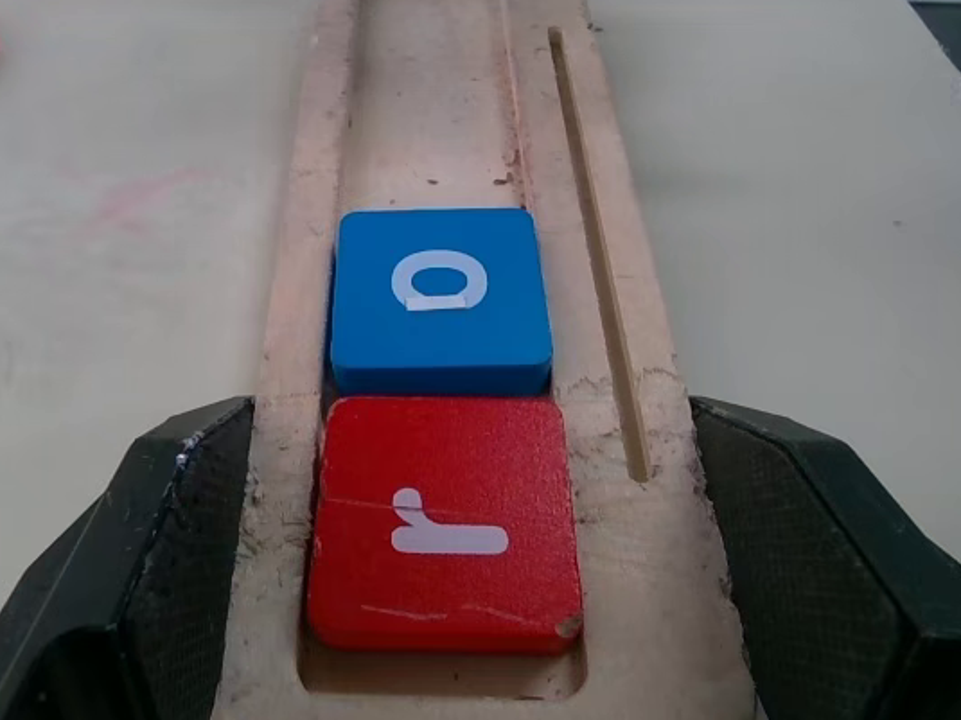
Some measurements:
Q1. Tell me the width of the small blue square in the real world.
A1. 3.1 cm.

Q2. teleop here, will the red letter block at (x=446, y=526) fit between the pads at 2 cm open? True or false?
A2. False.

Q3. Which sits in front relative to the camera, the wooden tray or the red letter block at (x=446, y=526)?
A3. The red letter block.

